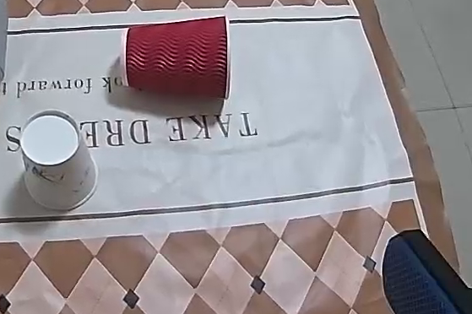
Q1. Suppose the white paper cup near (59, 165) gets bumped rightward in the photo. Does that move it toward the centre?
1) no
2) yes
A1. 2) yes

Q2. A pointer held at the white paper cup near (59, 165) should indicate the red ribbed cup near (167, 57). Which way in the image does it aim horizontally, left or right?
1) left
2) right
A2. 2) right

Q3. In OpenGL-style texture coordinates with v = 0 at the bottom of the image, which has the smaller v, the white paper cup near (59, 165) or the red ribbed cup near (167, 57)?
1) the white paper cup
2) the red ribbed cup
A3. 1) the white paper cup

Q4. If this image loads line by line from the bottom up, which of the white paper cup near (59, 165) or the red ribbed cup near (167, 57) appears on screen first?
1) the white paper cup
2) the red ribbed cup
A4. 1) the white paper cup

